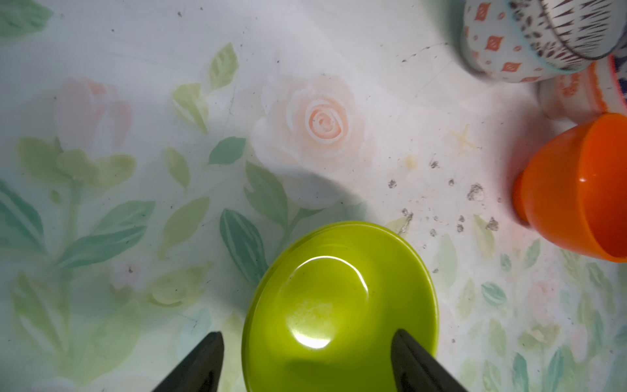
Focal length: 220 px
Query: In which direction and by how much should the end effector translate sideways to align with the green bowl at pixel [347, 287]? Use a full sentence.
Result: The sideways correction needed to align the end effector with the green bowl at pixel [347, 287] is 0.029 m to the right.
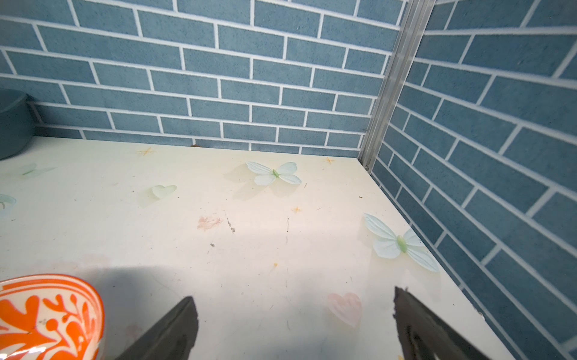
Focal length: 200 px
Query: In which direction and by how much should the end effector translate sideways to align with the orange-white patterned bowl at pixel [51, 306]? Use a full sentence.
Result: The sideways correction needed to align the end effector with the orange-white patterned bowl at pixel [51, 306] is 0.170 m to the left.
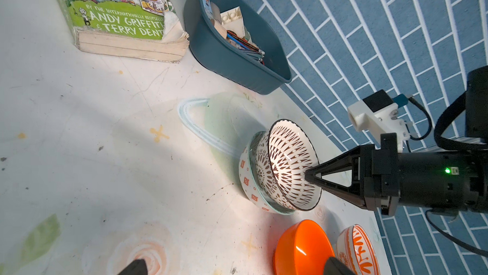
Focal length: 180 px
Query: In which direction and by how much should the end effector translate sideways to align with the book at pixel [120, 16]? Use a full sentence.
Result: The sideways correction needed to align the end effector with the book at pixel [120, 16] is 0.129 m to the left.
